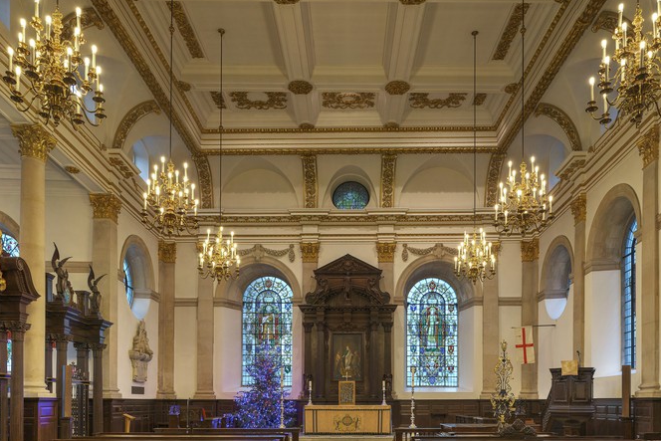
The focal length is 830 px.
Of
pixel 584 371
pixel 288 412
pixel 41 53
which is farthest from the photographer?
pixel 288 412

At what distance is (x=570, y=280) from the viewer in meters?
22.5

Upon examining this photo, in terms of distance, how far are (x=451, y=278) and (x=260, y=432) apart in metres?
12.5

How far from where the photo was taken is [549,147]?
23.1m

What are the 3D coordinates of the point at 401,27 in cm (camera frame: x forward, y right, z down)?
(1665, 143, -386)

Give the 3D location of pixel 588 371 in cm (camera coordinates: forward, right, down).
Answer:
(1695, 537, 315)

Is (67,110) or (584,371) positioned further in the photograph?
(584,371)

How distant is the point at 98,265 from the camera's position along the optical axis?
18.9m

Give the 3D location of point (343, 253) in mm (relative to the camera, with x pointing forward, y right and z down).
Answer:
(24666, 408, 988)

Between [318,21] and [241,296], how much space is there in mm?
10970

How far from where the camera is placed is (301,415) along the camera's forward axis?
23.3 m

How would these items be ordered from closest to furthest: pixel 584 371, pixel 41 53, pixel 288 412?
1. pixel 41 53
2. pixel 584 371
3. pixel 288 412

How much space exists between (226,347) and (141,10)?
39.3 ft

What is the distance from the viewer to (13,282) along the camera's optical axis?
13.2m

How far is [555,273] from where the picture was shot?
75.2 ft

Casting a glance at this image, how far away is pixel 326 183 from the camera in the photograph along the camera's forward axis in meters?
24.8

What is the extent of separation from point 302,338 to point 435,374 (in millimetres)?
4277

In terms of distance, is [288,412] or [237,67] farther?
[288,412]

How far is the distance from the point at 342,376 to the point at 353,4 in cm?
1143

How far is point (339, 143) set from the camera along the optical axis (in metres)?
23.4

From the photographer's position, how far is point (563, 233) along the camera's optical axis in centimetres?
2139

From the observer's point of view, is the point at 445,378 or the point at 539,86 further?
the point at 445,378

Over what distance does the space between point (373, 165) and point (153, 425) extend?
9659 millimetres
